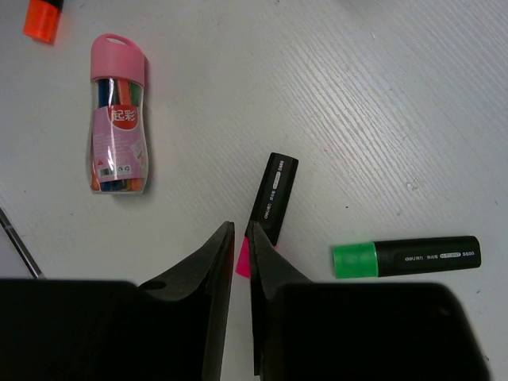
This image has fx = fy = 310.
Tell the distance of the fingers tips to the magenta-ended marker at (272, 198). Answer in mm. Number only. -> 104
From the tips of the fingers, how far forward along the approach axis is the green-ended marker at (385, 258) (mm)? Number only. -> 29
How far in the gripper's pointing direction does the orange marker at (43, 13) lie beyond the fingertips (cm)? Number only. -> 22.9
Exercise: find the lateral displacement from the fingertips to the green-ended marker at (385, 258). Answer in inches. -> 4.1 to the right
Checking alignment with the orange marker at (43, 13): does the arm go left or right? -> left
